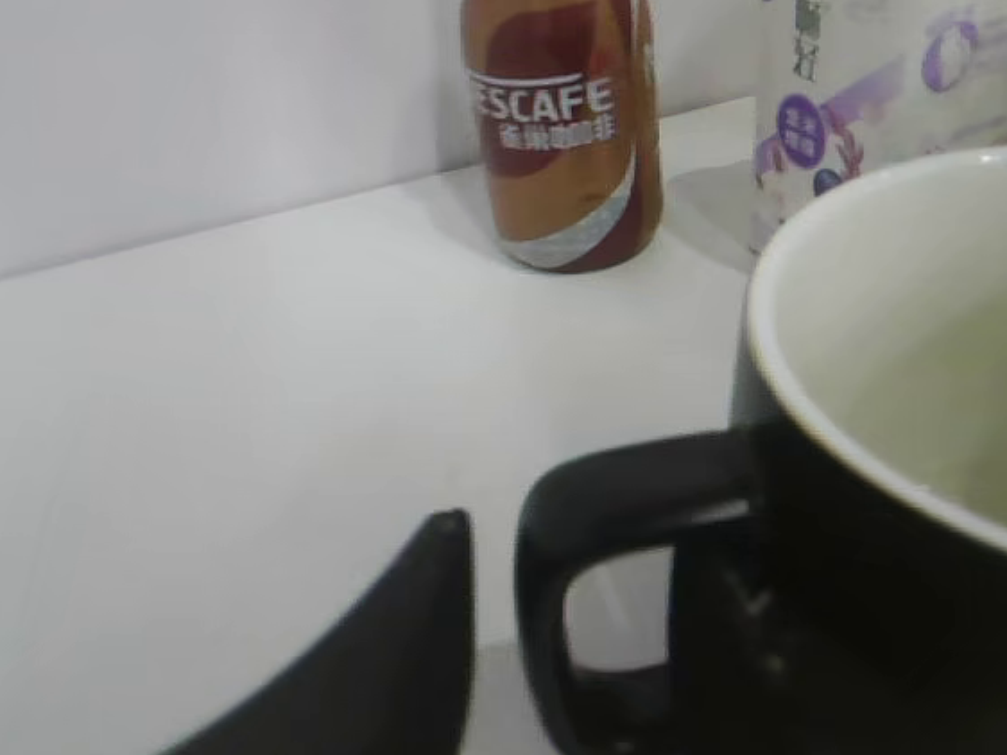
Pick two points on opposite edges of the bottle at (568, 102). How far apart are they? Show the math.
True span ≈ 5.2 cm
Edges: (476, 108), (655, 97)
Span in the image = √((655 - 476)² + (108 - 97)²) = 179 px
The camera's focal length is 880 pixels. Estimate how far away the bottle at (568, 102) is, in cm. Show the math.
Depth = focal length × true span / span in the image = 880 × 5.2 / 179 = 25.6 cm
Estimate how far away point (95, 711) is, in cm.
16.9
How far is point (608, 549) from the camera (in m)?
0.103
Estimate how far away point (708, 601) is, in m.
0.094
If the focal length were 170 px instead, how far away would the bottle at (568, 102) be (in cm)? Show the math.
Depth = focal length × true span / span in the image = 170 × 5.2 / 179 = 4.9 cm
